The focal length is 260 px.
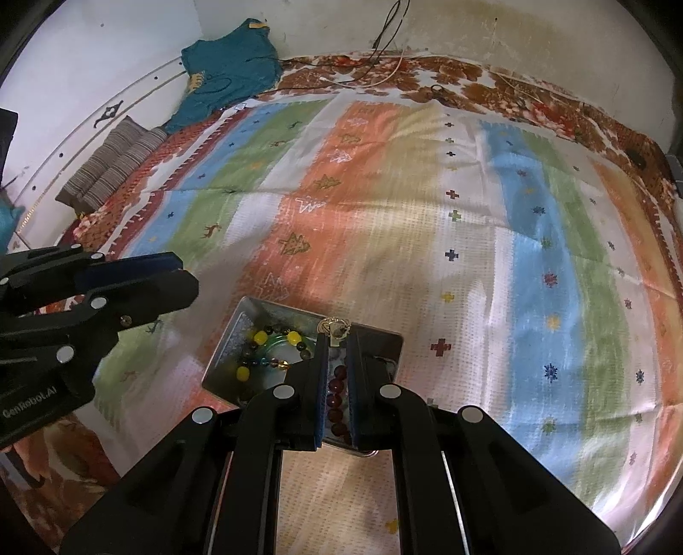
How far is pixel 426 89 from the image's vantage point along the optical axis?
56.8 centimetres

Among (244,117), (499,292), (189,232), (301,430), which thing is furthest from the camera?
(244,117)

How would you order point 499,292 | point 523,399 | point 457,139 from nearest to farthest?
point 523,399, point 499,292, point 457,139

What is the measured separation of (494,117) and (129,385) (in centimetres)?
88.1

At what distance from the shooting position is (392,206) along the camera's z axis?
322 millimetres

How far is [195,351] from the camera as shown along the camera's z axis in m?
0.246

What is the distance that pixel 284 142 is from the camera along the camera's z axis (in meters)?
0.461

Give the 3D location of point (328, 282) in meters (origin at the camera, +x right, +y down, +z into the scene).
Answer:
(-0.014, 0.003, 0.291)

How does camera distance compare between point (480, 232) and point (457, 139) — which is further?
point (457, 139)

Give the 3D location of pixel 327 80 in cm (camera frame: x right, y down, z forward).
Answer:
(-4.4, -61.8, 64.5)

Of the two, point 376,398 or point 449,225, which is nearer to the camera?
point 376,398

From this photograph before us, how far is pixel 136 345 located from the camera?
0.842 ft

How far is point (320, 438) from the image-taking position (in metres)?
0.069

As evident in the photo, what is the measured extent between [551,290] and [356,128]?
1.459 feet

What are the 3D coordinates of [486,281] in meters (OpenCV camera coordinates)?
(0.163, 0.002, 0.263)

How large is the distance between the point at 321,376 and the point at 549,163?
1.946ft

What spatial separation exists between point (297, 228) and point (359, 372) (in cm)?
27.6

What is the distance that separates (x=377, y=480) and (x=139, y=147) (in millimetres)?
946

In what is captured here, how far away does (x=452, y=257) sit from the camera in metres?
0.287

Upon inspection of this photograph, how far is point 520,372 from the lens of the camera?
0.207 m

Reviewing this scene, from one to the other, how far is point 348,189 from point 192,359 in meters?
0.301

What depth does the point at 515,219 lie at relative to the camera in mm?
303

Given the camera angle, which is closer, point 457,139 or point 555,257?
point 555,257
